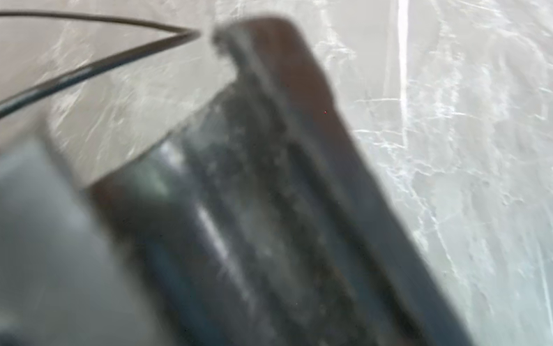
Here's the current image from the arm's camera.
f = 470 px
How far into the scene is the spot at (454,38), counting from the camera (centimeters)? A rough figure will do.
31
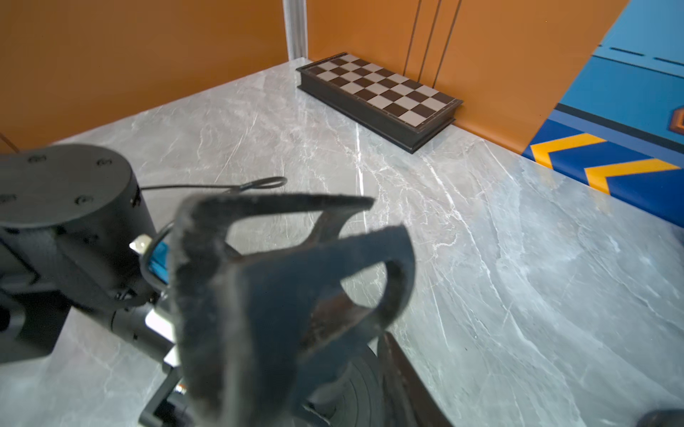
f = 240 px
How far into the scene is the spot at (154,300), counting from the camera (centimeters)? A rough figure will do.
16
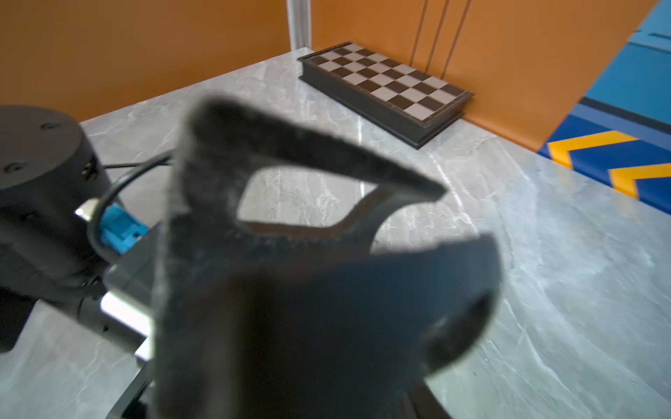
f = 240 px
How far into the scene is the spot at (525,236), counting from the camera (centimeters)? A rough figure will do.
28
